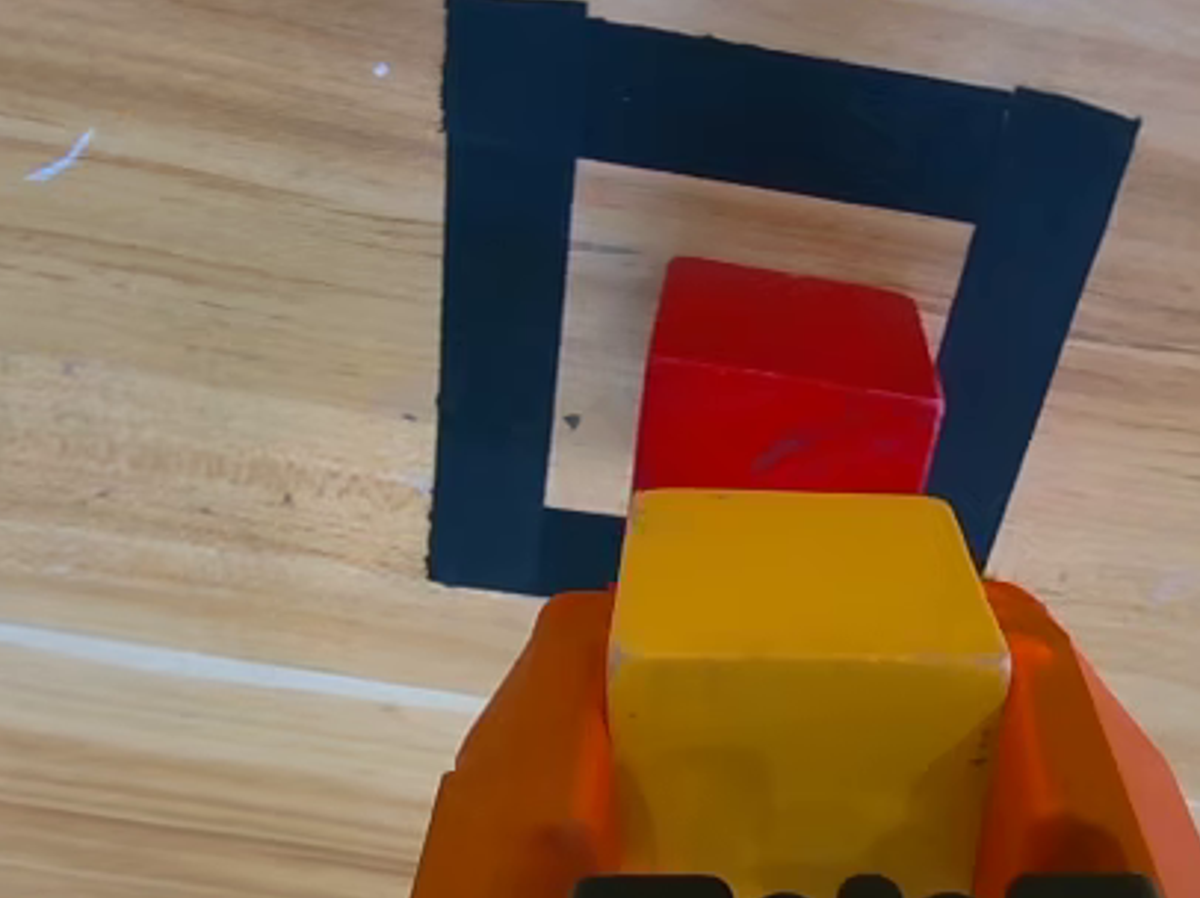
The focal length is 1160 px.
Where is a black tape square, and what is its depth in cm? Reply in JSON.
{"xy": [506, 270], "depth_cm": 18.6}
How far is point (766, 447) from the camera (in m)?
0.156
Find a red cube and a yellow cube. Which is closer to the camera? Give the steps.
Red cube: at (784, 385), depth ≈ 15.1 cm
Yellow cube: at (805, 618), depth ≈ 12.0 cm
Compare the depths: 12.0 < 15.1
Closer to the camera: yellow cube
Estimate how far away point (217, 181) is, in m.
0.179
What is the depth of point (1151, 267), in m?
0.183
